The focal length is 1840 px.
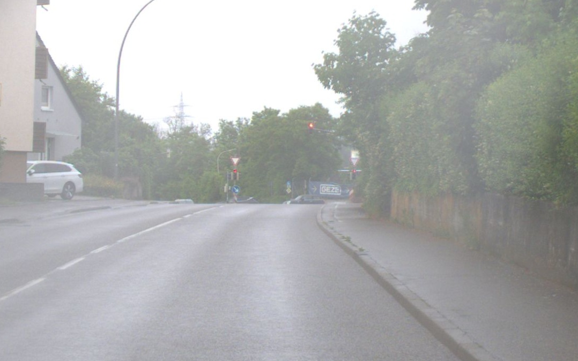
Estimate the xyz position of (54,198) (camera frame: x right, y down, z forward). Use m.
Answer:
(-8.11, 0.64, 63.30)

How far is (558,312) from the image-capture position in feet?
53.0

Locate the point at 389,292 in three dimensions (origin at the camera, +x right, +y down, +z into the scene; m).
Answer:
(1.09, 1.21, 20.00)

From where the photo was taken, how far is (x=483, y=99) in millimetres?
26123

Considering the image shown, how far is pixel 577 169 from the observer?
749 inches

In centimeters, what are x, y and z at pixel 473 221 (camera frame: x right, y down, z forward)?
(296, 65, 2950)

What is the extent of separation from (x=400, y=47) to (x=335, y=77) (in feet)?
7.47

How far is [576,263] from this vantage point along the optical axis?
19.7 m

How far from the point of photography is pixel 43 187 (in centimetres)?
6333

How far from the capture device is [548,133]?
20451mm

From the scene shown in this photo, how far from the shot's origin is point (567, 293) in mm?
18114

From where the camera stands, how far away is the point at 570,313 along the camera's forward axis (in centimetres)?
1587

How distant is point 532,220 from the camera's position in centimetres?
2305
